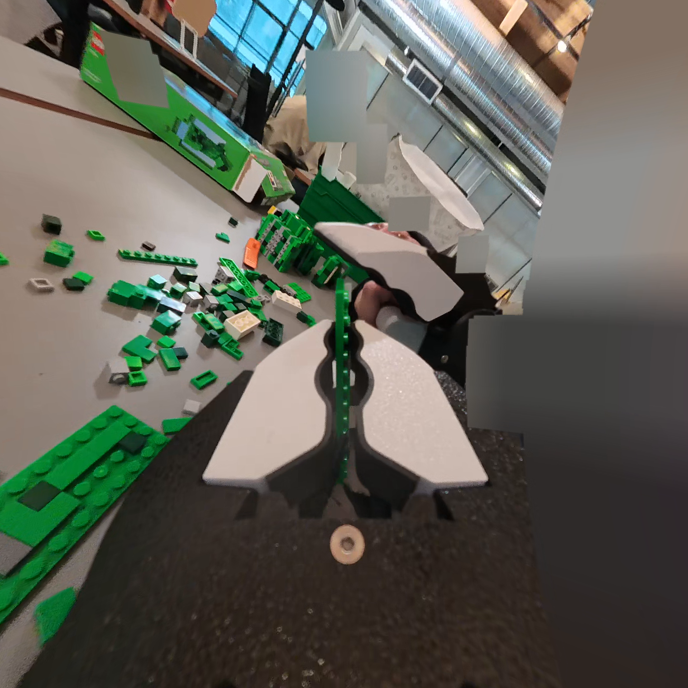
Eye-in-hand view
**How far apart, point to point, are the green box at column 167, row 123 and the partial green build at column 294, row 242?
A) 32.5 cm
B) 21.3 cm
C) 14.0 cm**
A

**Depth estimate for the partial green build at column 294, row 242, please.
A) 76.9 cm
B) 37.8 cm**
B

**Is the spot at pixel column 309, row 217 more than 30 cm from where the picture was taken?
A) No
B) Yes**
B

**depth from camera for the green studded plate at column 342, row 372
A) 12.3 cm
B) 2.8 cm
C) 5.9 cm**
A

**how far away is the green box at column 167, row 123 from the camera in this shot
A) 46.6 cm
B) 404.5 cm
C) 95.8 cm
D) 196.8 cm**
A

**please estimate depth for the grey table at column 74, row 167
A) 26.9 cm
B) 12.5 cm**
A

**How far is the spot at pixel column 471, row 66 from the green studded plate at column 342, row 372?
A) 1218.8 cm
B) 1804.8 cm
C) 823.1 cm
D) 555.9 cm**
D

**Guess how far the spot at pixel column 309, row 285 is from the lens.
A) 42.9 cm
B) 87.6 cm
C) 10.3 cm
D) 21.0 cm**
A

